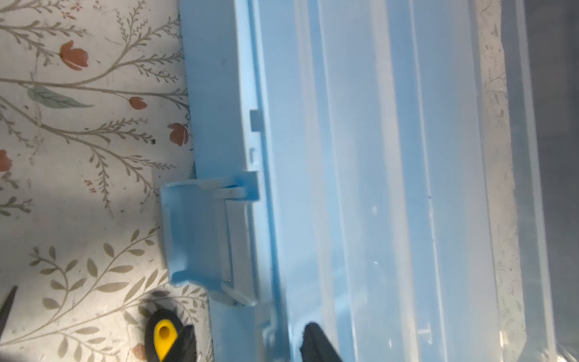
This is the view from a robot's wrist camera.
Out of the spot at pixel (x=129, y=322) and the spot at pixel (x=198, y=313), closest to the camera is the spot at pixel (x=129, y=322).
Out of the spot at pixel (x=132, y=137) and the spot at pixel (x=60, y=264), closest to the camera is the spot at pixel (x=60, y=264).
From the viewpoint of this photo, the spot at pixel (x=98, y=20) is 11.9 centimetres away.
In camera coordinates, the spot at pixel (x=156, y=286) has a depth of 13.5 centimetres.
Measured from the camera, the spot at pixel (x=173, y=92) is 14.3 centimetres away.
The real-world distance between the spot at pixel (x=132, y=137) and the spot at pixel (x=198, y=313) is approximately 9.6 centimetres.
